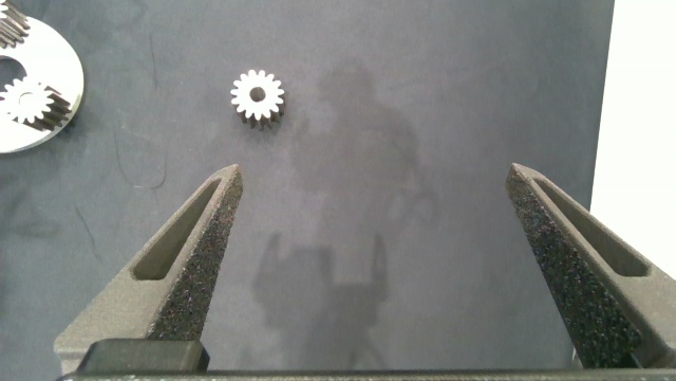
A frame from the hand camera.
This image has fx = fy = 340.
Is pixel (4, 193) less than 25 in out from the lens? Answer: Yes
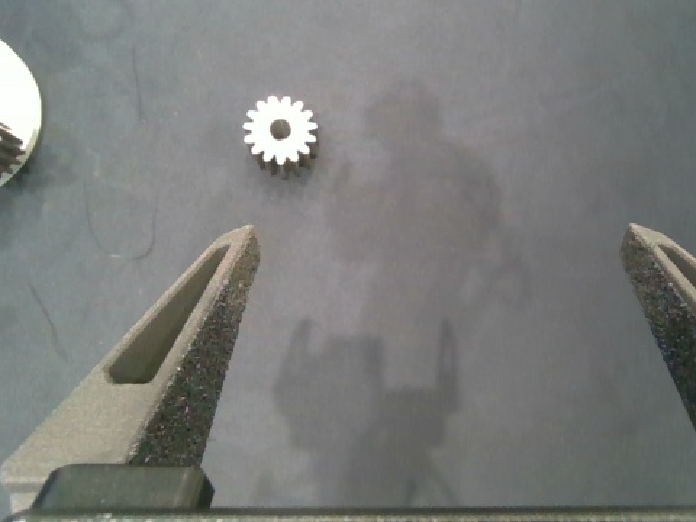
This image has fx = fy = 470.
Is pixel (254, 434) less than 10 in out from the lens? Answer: No
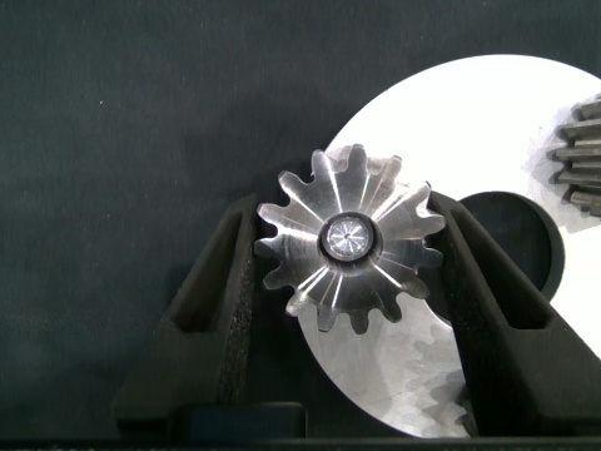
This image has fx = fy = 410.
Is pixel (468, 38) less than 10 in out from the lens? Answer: Yes
